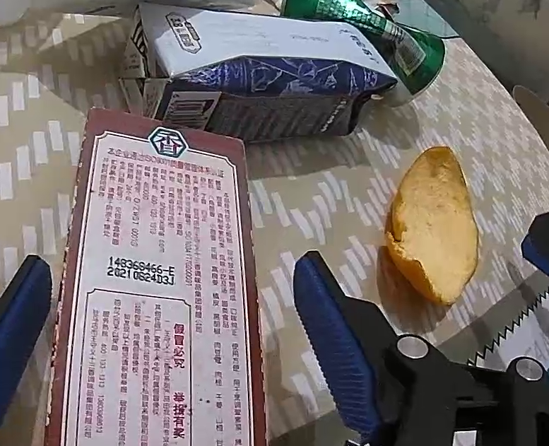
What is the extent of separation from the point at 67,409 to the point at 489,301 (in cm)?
23.0

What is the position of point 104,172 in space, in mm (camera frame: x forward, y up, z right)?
(125, 15, -52)

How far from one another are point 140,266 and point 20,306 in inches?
1.49

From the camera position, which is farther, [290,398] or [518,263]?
[518,263]

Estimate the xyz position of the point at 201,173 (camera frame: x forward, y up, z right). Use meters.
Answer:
(0.144, 0.017, -0.025)

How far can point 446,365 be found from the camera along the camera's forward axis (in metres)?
0.079

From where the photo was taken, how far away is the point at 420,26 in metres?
0.453

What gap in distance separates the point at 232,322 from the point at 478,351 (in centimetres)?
15.8

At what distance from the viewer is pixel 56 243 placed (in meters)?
0.131

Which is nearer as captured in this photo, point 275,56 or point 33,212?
point 33,212

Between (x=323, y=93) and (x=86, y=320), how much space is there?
13.0cm

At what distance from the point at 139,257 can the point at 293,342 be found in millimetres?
70

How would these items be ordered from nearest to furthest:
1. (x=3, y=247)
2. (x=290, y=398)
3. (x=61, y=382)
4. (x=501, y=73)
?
(x=61, y=382), (x=3, y=247), (x=290, y=398), (x=501, y=73)

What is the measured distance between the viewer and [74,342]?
9.8 cm

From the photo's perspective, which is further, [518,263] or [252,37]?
[518,263]

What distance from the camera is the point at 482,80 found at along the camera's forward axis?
0.451m

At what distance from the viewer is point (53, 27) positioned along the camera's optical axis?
0.177 meters

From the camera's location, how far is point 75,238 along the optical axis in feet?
0.365

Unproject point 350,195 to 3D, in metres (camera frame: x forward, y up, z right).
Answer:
(0.216, 0.013, 0.039)

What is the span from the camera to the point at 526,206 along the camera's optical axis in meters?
0.330

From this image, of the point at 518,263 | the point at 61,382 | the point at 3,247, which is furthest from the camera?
the point at 518,263

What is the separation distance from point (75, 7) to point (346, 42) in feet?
0.409

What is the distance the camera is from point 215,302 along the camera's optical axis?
0.124 m
